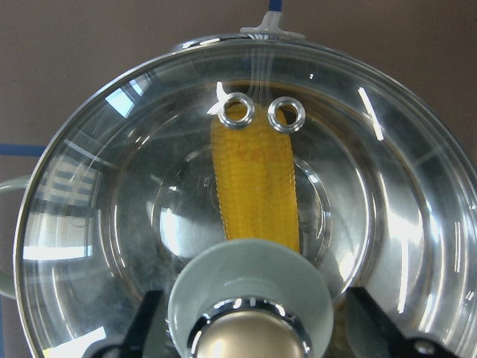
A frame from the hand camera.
### Looking at this frame, how far are the fingertips from the beige knob at (x=249, y=335)? Round it. Tell me briefly.
roughly 3 centimeters

